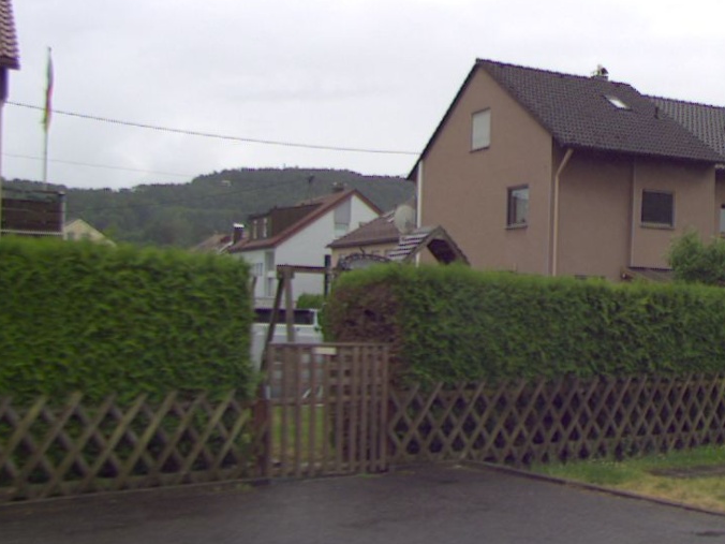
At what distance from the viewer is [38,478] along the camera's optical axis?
746 centimetres

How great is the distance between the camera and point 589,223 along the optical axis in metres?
31.6

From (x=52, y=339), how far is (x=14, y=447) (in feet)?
2.30

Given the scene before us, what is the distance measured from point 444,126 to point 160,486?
1256 inches

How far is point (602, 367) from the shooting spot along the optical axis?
996 cm

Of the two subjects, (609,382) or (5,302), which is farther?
(609,382)

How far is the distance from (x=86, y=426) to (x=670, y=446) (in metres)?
5.65

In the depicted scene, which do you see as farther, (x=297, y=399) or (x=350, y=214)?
(x=350, y=214)

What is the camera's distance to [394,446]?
8966 mm

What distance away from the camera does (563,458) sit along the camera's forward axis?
9556mm

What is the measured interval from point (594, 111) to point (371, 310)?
25.9 metres

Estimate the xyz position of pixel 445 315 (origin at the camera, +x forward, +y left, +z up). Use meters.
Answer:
(8.95, -0.71, -0.36)

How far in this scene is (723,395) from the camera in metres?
10.6

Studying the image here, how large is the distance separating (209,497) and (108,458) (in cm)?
71

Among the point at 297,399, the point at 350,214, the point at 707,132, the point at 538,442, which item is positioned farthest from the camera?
the point at 350,214

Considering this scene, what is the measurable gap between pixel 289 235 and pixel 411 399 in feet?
202

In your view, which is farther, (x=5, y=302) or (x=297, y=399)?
(x=297, y=399)

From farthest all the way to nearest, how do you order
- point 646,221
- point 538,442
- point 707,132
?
point 707,132, point 646,221, point 538,442

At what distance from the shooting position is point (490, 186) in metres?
34.9

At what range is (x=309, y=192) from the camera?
78024 millimetres

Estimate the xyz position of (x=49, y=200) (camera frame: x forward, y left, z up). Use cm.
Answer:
(2382, 642, 142)

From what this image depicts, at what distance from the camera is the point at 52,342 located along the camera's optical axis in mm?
7371

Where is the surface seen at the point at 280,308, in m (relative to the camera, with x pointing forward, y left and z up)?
(14.45, 1.03, -0.47)
